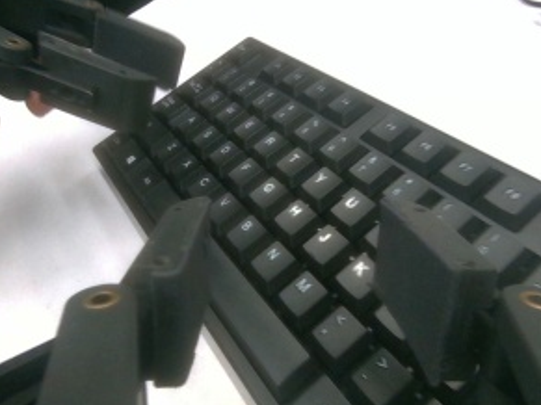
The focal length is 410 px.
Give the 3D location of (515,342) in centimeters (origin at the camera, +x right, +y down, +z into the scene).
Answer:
(3.7, 2.1, 6.1)

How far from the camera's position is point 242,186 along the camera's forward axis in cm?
18.6

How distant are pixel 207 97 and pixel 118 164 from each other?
0.064m

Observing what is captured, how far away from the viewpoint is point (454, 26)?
251 millimetres

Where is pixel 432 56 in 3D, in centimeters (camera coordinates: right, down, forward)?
(9.5, -8.6, 24.0)

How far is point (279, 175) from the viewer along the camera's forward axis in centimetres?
18.6

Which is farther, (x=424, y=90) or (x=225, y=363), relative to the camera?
(x=424, y=90)

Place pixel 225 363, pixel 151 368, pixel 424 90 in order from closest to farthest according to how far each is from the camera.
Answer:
pixel 151 368, pixel 225 363, pixel 424 90

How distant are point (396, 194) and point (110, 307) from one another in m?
0.124

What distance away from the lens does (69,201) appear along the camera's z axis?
0.244 metres

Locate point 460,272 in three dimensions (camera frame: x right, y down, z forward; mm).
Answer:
(33, 12, 71)

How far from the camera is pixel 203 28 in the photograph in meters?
0.337

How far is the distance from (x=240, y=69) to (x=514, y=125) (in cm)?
15.1

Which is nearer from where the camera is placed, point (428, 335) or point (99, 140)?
point (428, 335)

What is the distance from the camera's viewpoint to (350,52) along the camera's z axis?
262 millimetres

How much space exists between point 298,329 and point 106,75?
0.367 ft

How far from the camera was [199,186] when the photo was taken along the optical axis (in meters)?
0.194

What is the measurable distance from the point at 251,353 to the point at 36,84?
0.120 metres

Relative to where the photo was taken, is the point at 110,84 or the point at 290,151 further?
the point at 290,151

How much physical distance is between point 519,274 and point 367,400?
62 millimetres

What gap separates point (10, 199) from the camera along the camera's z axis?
0.856 feet

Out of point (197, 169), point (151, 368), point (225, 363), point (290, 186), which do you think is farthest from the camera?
point (197, 169)

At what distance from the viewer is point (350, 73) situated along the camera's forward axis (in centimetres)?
25.0
